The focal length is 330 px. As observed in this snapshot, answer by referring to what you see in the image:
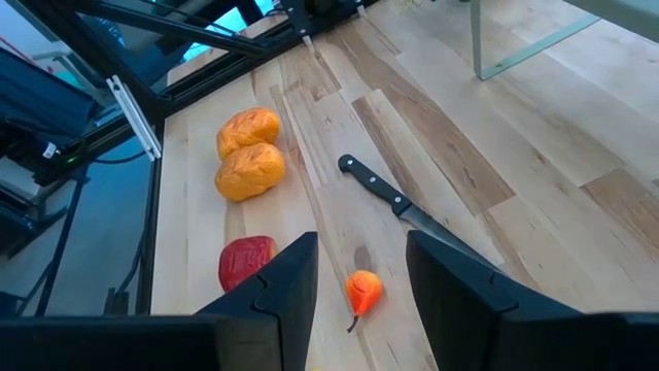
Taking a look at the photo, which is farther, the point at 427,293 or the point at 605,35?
the point at 605,35

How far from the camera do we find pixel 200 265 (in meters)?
0.390

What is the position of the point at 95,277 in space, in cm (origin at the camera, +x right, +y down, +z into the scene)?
(-124.6, 47.1, 170.7)

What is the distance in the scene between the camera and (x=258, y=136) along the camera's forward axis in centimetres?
43.3

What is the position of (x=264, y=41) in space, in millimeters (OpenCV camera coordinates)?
(-132, -266, 609)

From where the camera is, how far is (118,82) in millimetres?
554

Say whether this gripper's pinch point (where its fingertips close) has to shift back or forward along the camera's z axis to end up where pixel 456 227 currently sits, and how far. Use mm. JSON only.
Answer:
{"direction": "forward", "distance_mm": 195}

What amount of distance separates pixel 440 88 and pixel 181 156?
40.5 centimetres

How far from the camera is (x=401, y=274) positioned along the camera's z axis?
0.298 metres

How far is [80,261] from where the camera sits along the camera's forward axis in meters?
1.836

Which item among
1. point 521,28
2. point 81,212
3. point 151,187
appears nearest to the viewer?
point 521,28

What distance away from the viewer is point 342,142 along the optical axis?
42.0cm

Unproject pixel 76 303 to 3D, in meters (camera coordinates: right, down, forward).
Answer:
(-1.300, 0.585, 1.653)

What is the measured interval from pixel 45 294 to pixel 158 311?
201.9 centimetres

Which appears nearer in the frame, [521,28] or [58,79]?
[521,28]

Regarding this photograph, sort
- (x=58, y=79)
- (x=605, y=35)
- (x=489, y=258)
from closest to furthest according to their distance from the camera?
1. (x=489, y=258)
2. (x=605, y=35)
3. (x=58, y=79)

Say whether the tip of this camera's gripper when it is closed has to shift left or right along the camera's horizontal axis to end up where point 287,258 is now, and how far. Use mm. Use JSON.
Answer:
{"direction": "left", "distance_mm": 23}

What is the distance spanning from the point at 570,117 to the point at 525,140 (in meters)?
0.048

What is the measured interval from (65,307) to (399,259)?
6.713 ft

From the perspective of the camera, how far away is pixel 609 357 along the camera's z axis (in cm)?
3.7

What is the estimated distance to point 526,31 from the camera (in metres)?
0.414

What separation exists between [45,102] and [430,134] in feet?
10.504

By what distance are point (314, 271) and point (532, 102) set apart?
35.2 centimetres

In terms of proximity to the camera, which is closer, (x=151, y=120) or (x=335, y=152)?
(x=335, y=152)

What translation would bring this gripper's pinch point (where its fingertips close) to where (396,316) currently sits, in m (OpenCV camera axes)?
(0.041, 0.091, 0.170)

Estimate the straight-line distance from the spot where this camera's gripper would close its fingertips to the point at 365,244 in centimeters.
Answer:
22.3

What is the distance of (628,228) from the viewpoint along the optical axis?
0.833 feet
